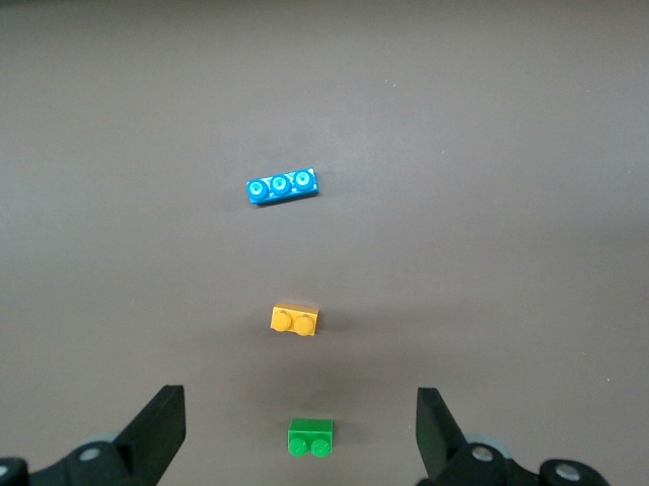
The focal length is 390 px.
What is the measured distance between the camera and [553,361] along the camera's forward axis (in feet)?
1.901

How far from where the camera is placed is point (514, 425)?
58.7 cm

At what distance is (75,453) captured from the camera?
105mm

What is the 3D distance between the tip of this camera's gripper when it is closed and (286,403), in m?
0.468

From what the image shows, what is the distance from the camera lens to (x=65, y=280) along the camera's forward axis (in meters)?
0.593

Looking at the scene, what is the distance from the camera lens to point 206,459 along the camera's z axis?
604mm

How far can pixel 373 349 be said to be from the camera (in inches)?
23.09

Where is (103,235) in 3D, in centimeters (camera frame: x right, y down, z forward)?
(-33.6, -1.8, 58.7)

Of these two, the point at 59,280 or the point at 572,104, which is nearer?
the point at 572,104

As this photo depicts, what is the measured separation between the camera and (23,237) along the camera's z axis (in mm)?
591

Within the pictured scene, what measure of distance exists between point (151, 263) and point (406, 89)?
17.86 inches

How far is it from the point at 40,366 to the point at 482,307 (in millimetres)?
680

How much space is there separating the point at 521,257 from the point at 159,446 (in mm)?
560

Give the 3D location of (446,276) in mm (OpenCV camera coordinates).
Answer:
(175, 43, 577)

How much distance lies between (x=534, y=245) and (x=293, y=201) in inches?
14.10

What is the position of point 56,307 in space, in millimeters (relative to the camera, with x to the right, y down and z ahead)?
(-415, 92, 596)

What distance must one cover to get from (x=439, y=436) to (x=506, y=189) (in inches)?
20.53

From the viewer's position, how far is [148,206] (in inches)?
22.93

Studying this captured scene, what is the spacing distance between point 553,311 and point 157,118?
64.8 cm

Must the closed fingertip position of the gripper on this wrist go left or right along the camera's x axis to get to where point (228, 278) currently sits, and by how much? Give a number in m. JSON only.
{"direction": "left", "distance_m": 0.137}

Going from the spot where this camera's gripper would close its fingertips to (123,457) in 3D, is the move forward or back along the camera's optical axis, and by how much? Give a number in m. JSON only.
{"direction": "back", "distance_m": 0.050}

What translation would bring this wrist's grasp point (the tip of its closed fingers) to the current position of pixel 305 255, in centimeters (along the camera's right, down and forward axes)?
(-2.2, -5.0, 41.6)

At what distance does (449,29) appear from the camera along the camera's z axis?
555mm

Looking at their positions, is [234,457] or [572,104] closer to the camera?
[572,104]
